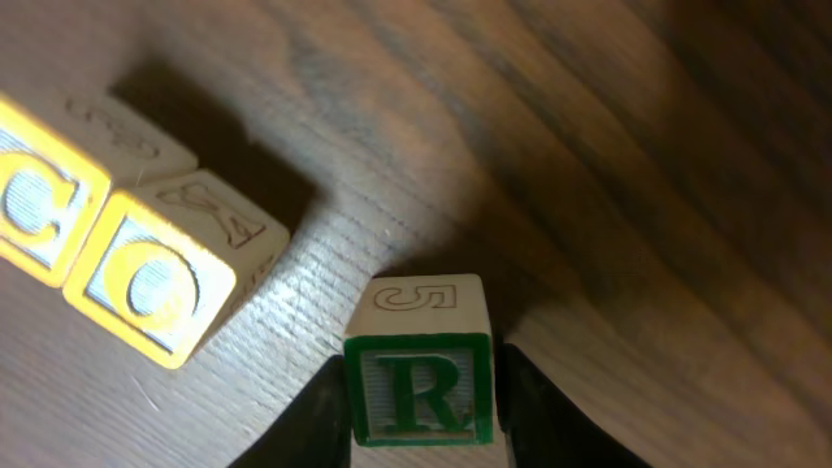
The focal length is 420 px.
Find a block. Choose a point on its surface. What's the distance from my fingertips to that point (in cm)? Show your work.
Where the fingertips would meet: at (410, 387), depth: about 9.5 cm
Block: at (417, 339), depth: about 8.5 cm
Ahead = object depth - fingertip depth = 8.5 - 9.5 = -1.0 cm
Right of the fingertips: about 0.1 cm
Down from the fingertips: about -1.3 cm
Distance = sqrt(ahead^2 + right^2 + down^2) = sqrt((-1.0)^2 + 0.1^2 + (-1.3)^2) = 1.6 cm
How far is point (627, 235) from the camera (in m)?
0.104
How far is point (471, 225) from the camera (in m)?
0.107
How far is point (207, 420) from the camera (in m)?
0.132
